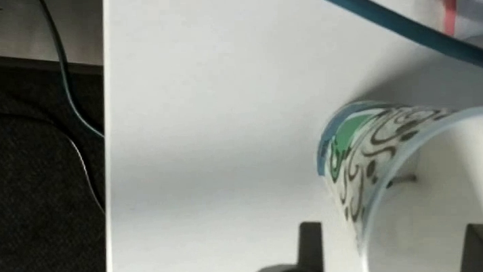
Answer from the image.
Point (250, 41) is 0.0 cm above the table.
